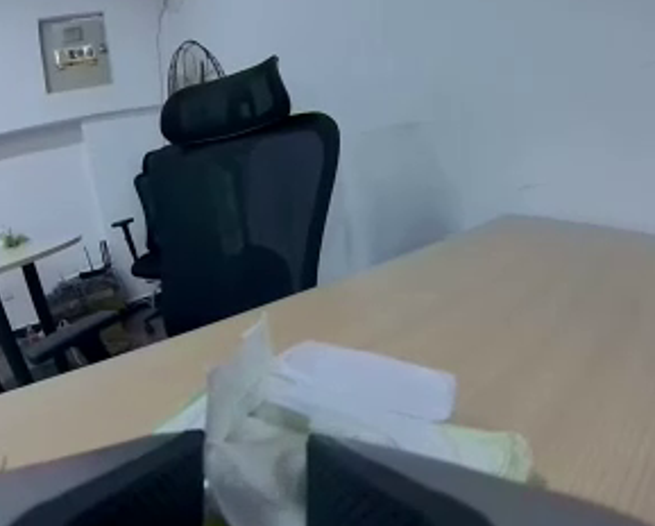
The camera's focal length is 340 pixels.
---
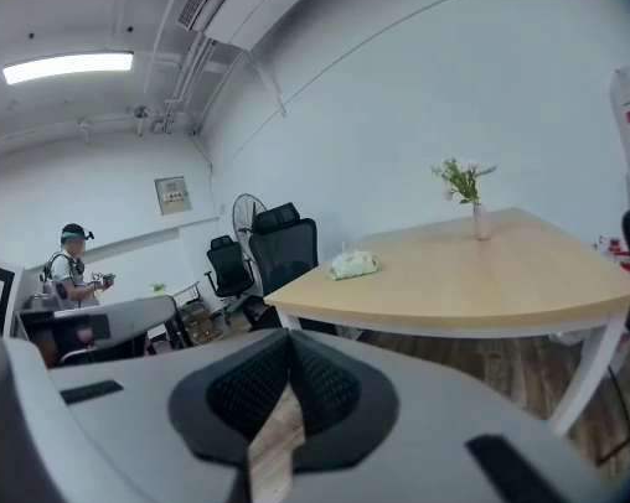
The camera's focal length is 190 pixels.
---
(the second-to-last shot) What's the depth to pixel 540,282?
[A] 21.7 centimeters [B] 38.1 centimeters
[B] 38.1 centimeters

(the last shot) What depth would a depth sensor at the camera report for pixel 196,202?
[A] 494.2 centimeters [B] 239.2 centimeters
[B] 239.2 centimeters

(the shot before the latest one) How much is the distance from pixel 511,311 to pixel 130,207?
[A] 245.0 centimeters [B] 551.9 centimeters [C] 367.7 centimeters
[A] 245.0 centimeters

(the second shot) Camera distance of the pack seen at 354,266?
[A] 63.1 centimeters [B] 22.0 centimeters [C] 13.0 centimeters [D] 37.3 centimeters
[A] 63.1 centimeters

